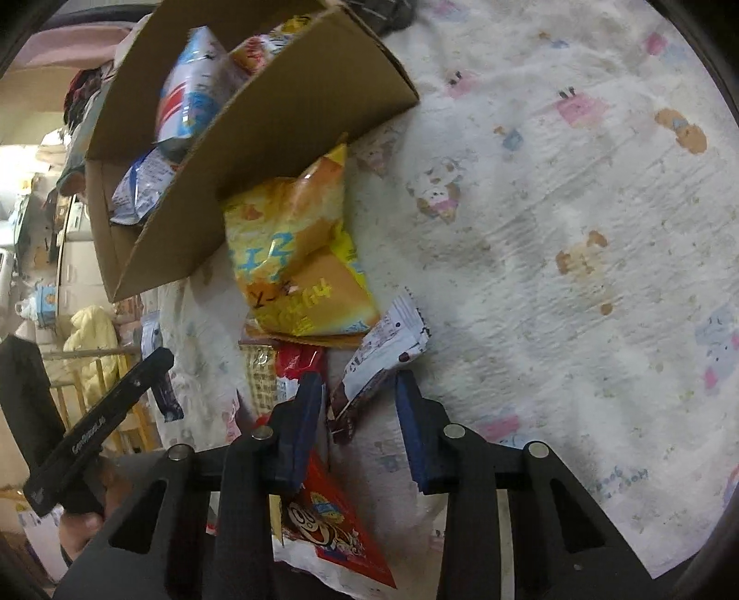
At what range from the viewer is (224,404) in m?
0.222

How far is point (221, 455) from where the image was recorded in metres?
0.069

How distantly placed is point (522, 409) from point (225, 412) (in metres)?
0.232

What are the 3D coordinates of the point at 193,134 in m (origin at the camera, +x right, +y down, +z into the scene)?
(-0.067, -0.071, 0.086)

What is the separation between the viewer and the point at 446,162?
110mm

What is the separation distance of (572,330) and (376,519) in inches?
5.52

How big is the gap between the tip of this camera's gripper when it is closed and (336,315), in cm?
3.5

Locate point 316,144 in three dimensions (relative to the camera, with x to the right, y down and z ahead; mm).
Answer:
(-22, -86, 132)

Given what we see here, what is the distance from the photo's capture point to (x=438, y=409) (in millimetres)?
86

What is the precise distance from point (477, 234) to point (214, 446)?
0.299m

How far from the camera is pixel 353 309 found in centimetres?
12.5

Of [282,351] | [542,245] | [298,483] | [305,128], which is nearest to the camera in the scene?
[298,483]

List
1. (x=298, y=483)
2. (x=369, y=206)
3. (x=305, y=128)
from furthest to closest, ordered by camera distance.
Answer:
(x=369, y=206) → (x=305, y=128) → (x=298, y=483)

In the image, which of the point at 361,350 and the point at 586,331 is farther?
the point at 361,350

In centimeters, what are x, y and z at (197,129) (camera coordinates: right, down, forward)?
(-6.8, -7.5, 8.8)

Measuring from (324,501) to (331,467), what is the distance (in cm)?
3.5

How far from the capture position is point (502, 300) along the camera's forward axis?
0.097 m

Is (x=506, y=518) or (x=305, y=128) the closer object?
(x=506, y=518)

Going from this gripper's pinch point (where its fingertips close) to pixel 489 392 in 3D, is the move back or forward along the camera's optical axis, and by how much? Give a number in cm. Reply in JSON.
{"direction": "back", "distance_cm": 2.9}

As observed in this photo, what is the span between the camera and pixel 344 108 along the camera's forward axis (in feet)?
0.355

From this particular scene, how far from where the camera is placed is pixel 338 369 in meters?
0.148

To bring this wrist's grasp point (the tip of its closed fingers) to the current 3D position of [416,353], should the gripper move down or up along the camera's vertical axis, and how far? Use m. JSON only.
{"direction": "up", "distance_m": 0.019}

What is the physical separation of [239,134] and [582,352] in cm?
15.5

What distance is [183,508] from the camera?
4.5 centimetres

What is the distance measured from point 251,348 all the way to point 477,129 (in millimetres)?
185

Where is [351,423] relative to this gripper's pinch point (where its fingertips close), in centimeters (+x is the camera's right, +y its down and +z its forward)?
(-0.4, 2.4, 1.1)

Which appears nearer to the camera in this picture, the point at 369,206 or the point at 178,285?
the point at 369,206
